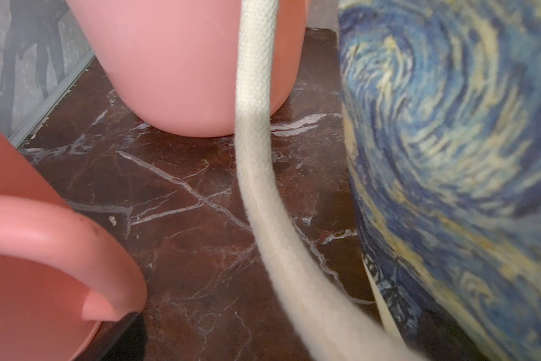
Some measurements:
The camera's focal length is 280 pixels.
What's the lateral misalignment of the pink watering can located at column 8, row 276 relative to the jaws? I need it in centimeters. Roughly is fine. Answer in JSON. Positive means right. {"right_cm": -10}
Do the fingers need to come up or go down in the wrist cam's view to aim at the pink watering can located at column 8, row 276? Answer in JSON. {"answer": "up"}
